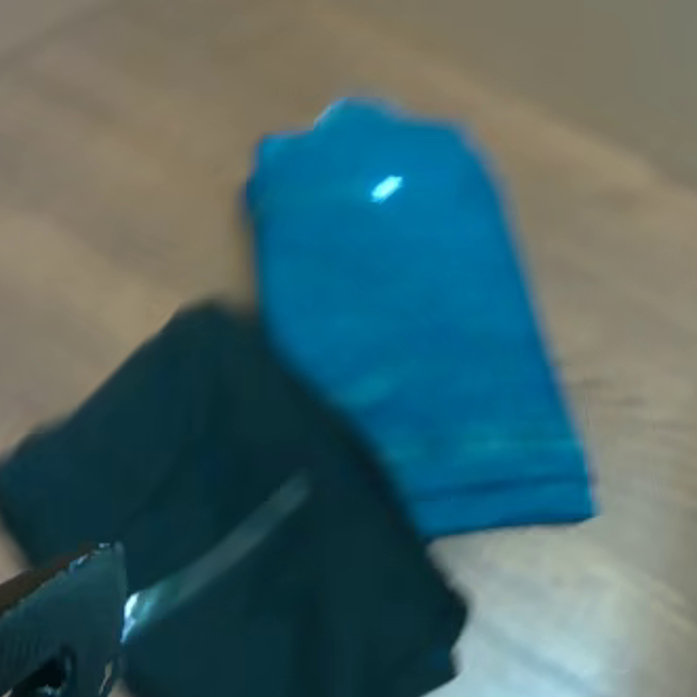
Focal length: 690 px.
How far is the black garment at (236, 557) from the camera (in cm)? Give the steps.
Physical size ≈ 13.6 cm
Edge pixels: (129, 642), (369, 453)
Size in the image = √((369 - 129)² + (642 - 453)²) = 305 px
Depth = focal length × physical size / size in the image = 690 × 13.6 / 305 = 30.8 cm
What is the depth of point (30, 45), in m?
0.561
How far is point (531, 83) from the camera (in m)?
0.636
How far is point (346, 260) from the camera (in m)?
0.432
